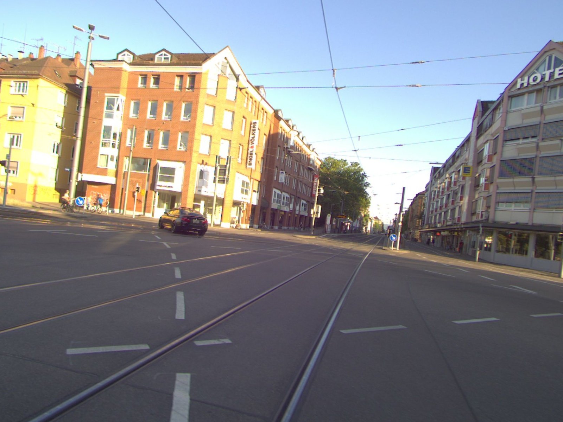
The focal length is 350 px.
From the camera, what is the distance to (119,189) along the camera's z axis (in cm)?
3997

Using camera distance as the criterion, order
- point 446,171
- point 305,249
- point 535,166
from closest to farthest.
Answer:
1. point 305,249
2. point 535,166
3. point 446,171

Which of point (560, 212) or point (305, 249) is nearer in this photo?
point (305, 249)

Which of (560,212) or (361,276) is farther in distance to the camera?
(560,212)

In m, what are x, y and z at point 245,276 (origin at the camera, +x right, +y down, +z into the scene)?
(-0.91, 1.57, 8.54)

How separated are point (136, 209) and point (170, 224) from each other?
21604mm

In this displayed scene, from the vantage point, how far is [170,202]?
44.3 metres

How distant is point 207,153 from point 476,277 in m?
38.6

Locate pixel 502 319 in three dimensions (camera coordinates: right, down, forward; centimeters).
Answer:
(448, 214, 726)

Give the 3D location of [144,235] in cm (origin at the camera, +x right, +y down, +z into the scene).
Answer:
(-633, 107, 1568)

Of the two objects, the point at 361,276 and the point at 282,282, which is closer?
the point at 282,282

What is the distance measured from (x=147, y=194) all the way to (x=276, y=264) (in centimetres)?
3169

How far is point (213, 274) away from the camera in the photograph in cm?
836

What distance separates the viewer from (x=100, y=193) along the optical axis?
4050cm

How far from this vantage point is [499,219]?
3452 centimetres

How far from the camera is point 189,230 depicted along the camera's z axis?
19756mm

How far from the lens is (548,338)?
20.4 feet

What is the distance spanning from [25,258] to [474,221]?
4106 cm

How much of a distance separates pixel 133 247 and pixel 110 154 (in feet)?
109

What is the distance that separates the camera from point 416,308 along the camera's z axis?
290 inches

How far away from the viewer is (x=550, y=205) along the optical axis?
3093 centimetres

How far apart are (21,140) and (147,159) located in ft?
55.6

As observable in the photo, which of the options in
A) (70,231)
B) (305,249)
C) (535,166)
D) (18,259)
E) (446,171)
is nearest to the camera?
(18,259)
